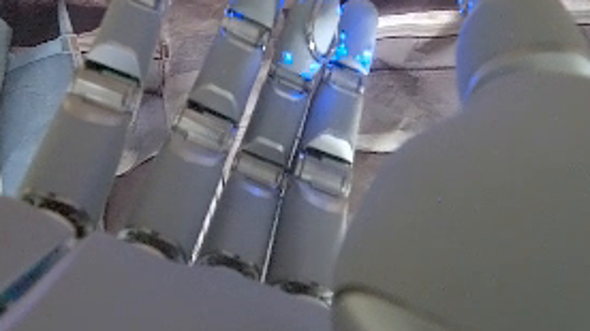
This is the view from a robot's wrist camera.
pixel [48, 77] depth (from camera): 74.3 centimetres
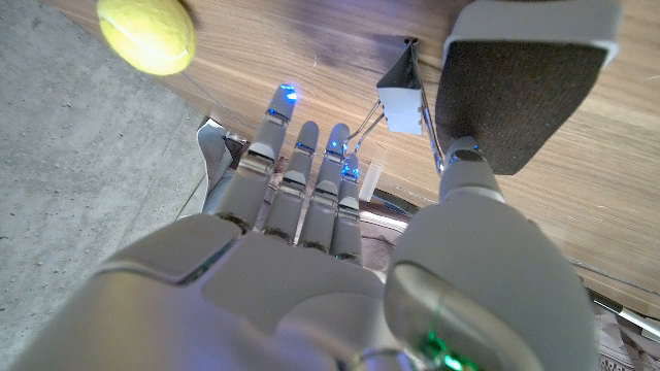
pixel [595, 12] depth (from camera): 7.9 centimetres
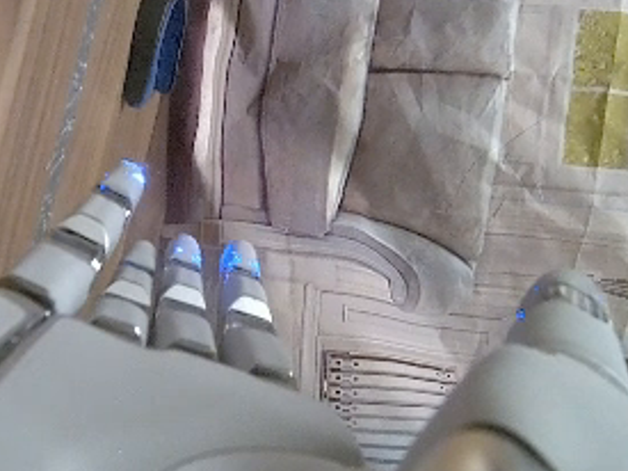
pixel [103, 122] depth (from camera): 35.2 centimetres
